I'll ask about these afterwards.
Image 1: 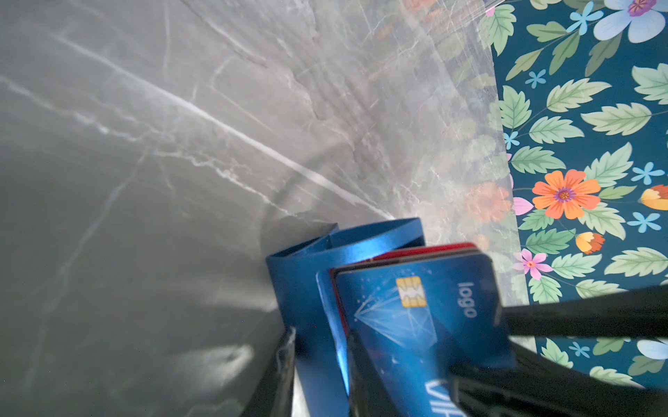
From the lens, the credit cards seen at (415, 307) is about 74 mm away.
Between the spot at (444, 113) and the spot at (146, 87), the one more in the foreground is the spot at (146, 87).
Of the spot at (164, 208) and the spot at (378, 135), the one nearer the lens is the spot at (164, 208).
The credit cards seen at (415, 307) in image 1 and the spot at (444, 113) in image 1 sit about 202 mm from each other.
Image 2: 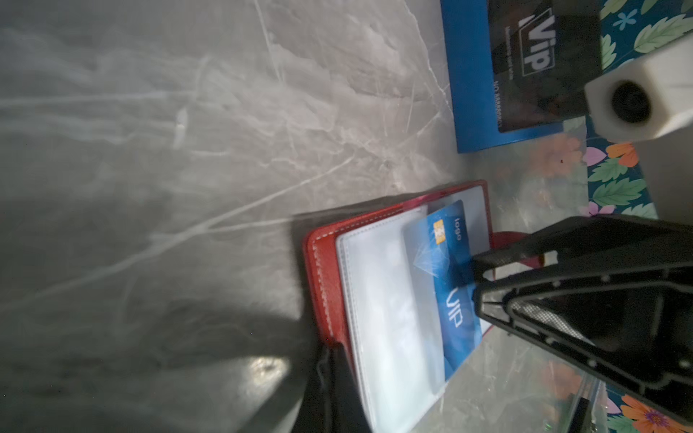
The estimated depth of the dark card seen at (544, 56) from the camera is 140 mm.
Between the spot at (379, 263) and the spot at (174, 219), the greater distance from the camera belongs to the spot at (379, 263).
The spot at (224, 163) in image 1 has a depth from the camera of 79 mm.
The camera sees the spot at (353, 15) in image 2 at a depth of 104 mm.
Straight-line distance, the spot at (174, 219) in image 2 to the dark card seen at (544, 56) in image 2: 202 mm.
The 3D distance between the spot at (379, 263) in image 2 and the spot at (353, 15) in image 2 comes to 100 mm.
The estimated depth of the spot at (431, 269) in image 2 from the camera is 121 mm.
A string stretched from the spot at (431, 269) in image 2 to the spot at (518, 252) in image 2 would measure 52 mm.
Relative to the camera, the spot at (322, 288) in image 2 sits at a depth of 86 mm.
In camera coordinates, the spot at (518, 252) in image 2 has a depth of 129 mm.
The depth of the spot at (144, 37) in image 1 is 66 mm.
